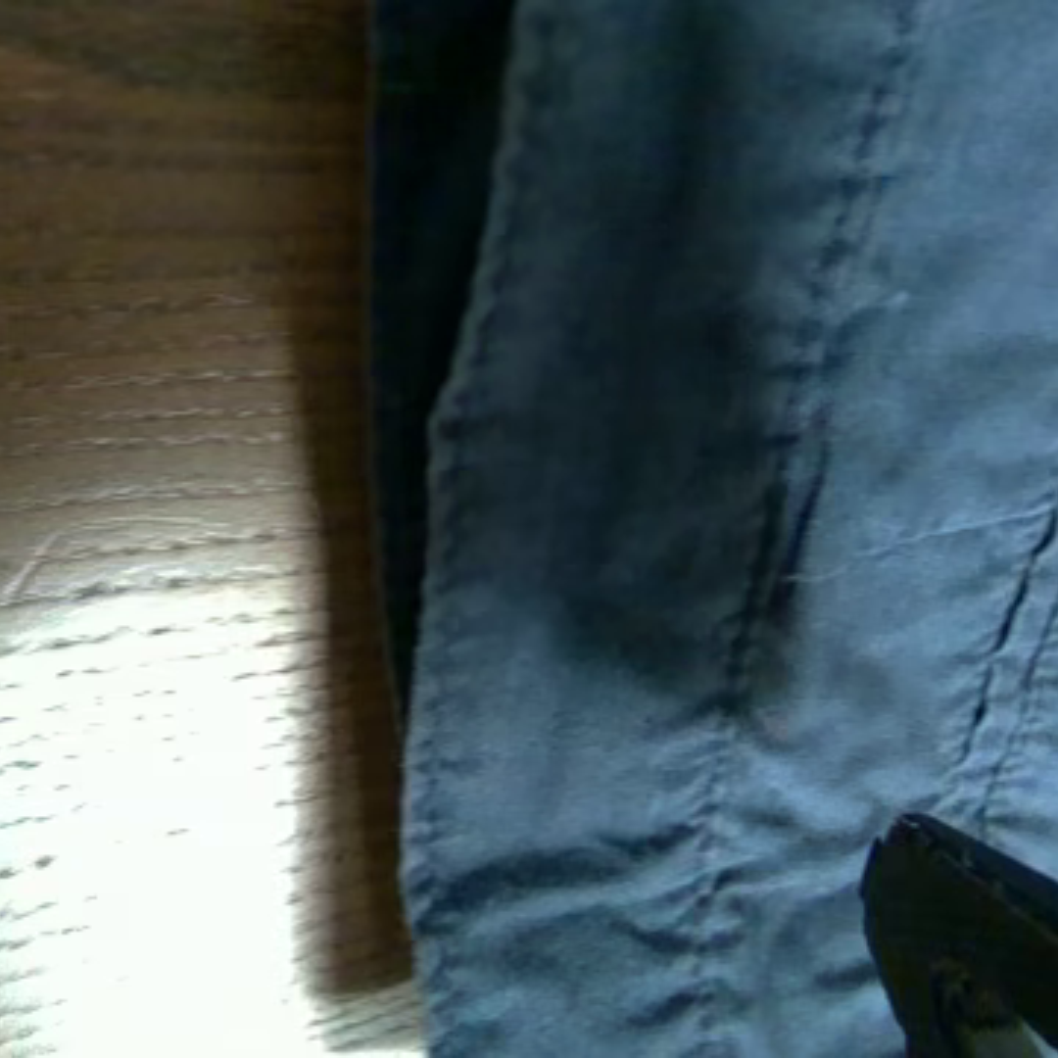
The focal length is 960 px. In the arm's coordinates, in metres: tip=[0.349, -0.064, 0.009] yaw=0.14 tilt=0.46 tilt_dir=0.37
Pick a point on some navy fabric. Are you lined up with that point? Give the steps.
Navy fabric: pixel (903, 245)
Where the gripper would land: (328, 756)
Error right in the picture: about 0.065 m
Error up in the picture: about 0.059 m
Picture right, in the arm's axes = (cos(yaw), sin(yaw)) = (cos(0.14), sin(0.14)) = (0.990, 0.140)
Picture up, in the arm's axes = (-sin(yaw), cos(yaw)) = (-0.140, 0.990)
Move = error right * picture right + error up * picture up = 0.065 * (0.990, 0.140) + 0.059 * (-0.140, 0.990) = (0.056, 0.068) m
New position = tip + move = (0.349, -0.064) + (0.056, 0.068) = (0.405, 0.004) m
Distance to move = sqrt(0.056^2 + 0.068^2) = 0.088 m
Lined up (within 0.02 m)? 0.088 >= 0.02, so no
